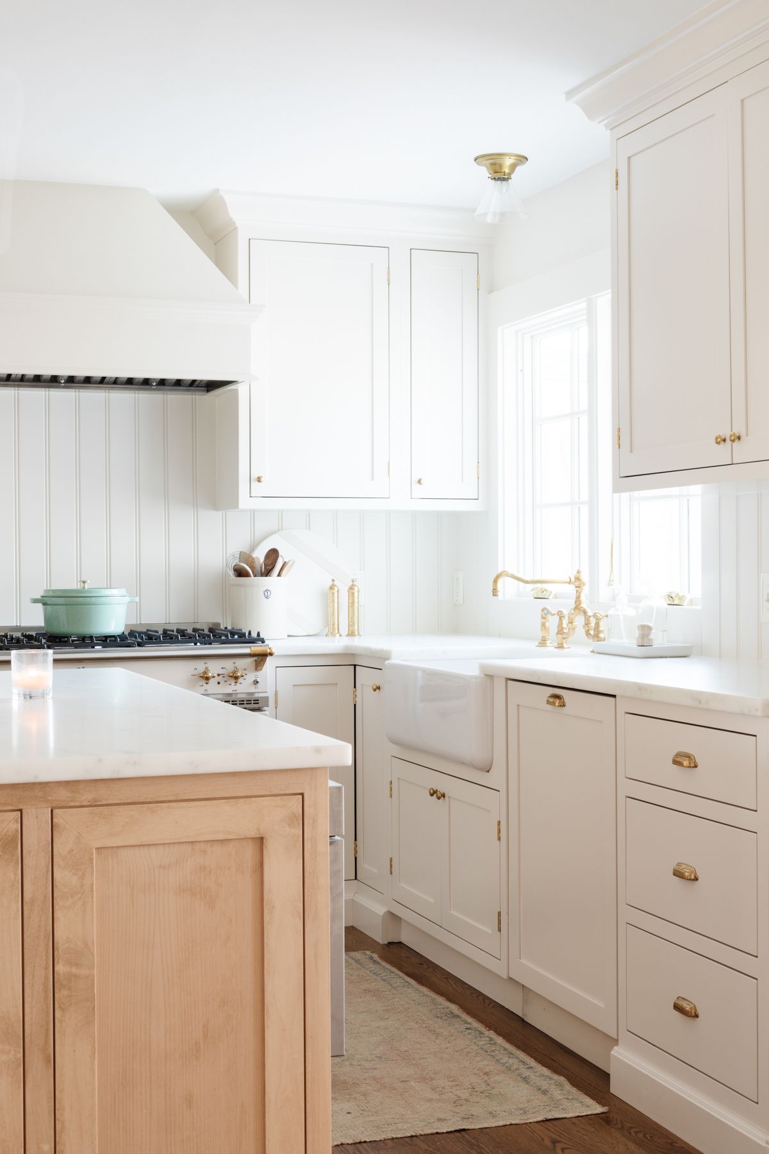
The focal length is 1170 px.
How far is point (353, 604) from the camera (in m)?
4.523
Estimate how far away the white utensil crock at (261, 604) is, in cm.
429.7
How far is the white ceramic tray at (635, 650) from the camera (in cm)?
320.7
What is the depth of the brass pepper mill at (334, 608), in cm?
452.7
